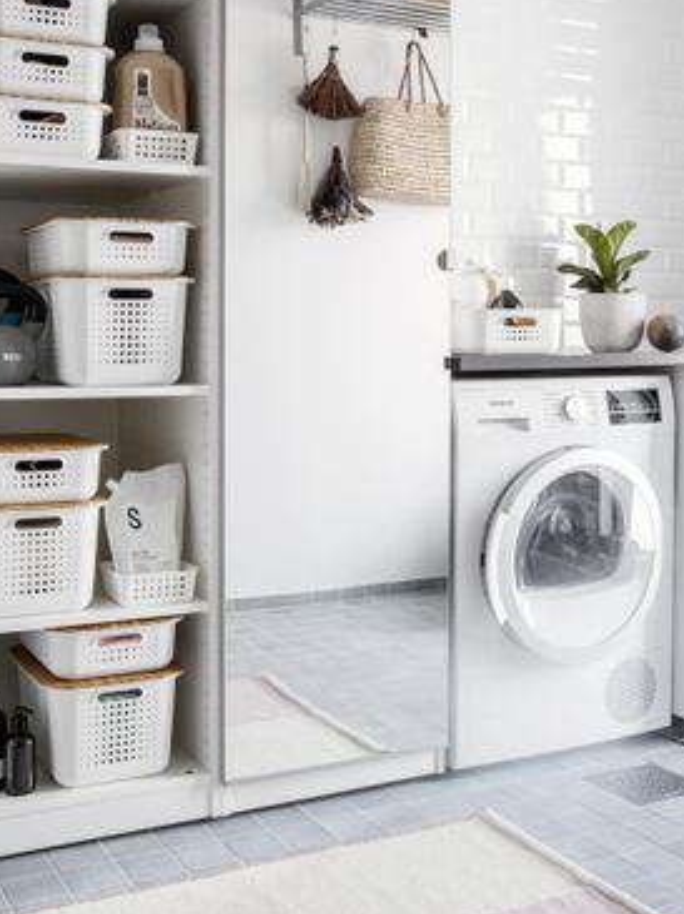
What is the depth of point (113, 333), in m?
2.836
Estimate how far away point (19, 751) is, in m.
2.760
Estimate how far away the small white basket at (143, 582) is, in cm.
289.1
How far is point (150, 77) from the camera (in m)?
2.916
